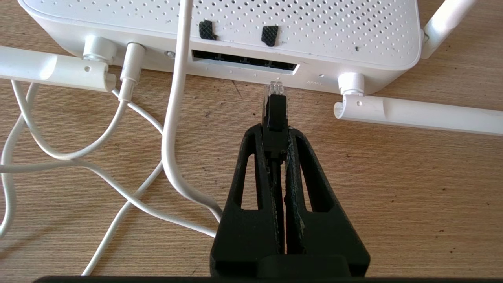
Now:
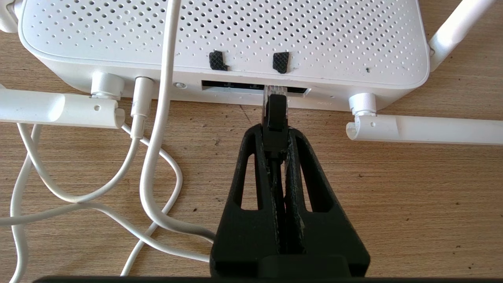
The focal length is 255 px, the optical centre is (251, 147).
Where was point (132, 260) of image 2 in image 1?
[118, 221]
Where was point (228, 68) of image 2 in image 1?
[217, 38]
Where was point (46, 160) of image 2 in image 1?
[40, 121]
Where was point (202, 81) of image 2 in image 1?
[193, 51]
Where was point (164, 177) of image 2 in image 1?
[154, 144]
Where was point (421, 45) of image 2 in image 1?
[414, 28]
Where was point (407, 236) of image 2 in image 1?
[390, 217]
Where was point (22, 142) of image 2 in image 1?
[16, 100]
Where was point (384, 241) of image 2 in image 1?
[367, 221]
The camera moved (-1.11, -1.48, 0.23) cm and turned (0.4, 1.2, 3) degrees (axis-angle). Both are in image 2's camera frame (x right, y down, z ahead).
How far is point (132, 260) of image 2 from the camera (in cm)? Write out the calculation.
In image 1: (118, 221)
Lens distortion: small
Corrected for the turn = (118, 221) rotated by (-0.4, -1.2, -3) degrees = (115, 231)
Shift in y = 231 - 260 = -29 px
Pixels from centre = 231 - 147 = 84 px
Depth = (focal length * move down - pixels from centre * move ahead) / shift = (255 * (-1.48) - 84 * 0.23) / (-29) = (-377.4 - 19.32) / (-29) = -396.72 / (-29) = 13.7 cm
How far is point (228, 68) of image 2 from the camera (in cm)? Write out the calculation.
In image 1: (217, 38)
Lens distortion: small
Corrected for the turn = (217, 38) rotated by (-0.4, -1.2, -3) degrees = (206, 42)
Shift in y = 42 - 68 = -26 px
Pixels from centre = 42 - 147 = -105 px
Depth = (focal length * move down - pixels from centre * move ahead) / shift = (255 * (-1.48) - (-105) * 0.23) / (-26) = (-377.4 - (-24.15)) / (-26) = -353.25 / (-26) = 13.6 cm
